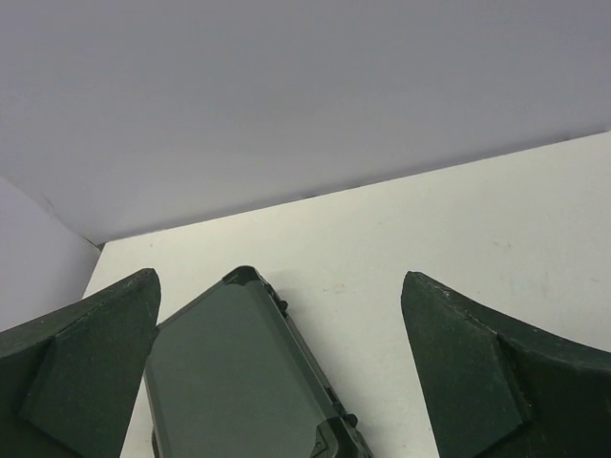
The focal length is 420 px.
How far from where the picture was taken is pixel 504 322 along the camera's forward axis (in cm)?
9.9

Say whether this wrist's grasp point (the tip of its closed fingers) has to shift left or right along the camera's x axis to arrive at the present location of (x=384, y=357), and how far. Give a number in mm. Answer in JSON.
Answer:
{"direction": "right", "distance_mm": 114}

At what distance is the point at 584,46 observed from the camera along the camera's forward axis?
1.768 feet

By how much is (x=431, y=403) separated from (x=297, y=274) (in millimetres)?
582

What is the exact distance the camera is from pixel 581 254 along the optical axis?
0.538 m

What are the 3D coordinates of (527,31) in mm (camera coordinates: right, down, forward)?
(280, -250, 530)

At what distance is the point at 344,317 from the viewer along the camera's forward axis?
0.617m

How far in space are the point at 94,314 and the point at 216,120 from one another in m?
0.621

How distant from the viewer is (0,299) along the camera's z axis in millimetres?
777

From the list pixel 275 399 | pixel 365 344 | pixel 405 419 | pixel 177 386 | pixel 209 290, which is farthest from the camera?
pixel 209 290

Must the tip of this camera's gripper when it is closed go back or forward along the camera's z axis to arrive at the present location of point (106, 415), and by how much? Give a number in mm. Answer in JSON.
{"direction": "back", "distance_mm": 47}

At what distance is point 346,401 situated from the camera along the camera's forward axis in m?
0.542

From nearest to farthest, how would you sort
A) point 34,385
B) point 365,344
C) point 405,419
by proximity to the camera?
point 34,385, point 405,419, point 365,344

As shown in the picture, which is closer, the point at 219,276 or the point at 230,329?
the point at 230,329

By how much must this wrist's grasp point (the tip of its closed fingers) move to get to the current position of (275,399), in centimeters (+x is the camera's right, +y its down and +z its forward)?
(-2.5, 17.6, 32.2)

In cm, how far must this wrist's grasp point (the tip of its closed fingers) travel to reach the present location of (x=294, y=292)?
53.9

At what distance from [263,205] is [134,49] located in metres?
0.369

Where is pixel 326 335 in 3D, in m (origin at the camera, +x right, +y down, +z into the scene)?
(0.030, 0.156, 0.611)

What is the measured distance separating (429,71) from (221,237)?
0.488 metres

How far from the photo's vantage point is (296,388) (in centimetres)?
46.9

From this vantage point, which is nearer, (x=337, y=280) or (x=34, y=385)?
(x=34, y=385)

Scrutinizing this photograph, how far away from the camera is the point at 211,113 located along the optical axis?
2.187ft

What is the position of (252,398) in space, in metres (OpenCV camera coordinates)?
(-0.063, 0.199, 0.483)

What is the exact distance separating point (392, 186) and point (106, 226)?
0.652 meters

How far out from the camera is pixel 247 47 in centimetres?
57.3

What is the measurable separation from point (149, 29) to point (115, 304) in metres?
0.566

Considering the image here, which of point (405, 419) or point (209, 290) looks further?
point (209, 290)
